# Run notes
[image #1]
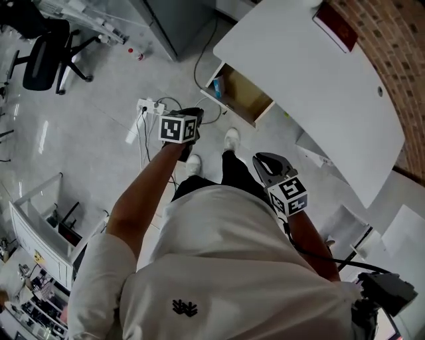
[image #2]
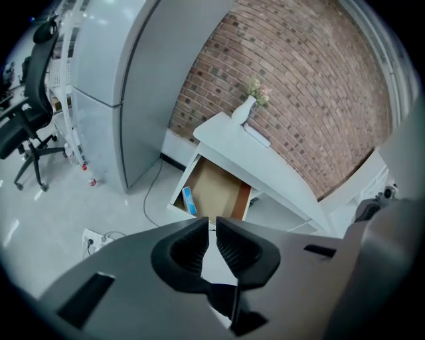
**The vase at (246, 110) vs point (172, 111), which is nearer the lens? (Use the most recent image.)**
The closer one is the vase at (246, 110).

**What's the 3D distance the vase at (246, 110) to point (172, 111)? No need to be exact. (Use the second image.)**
~64 cm

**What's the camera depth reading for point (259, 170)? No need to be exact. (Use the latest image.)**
Approximately 36 cm.

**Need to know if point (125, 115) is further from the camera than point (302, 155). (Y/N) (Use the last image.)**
N

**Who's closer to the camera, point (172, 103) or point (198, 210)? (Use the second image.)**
The closer one is point (198, 210).

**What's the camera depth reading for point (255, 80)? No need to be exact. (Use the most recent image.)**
I'd say 51 cm.

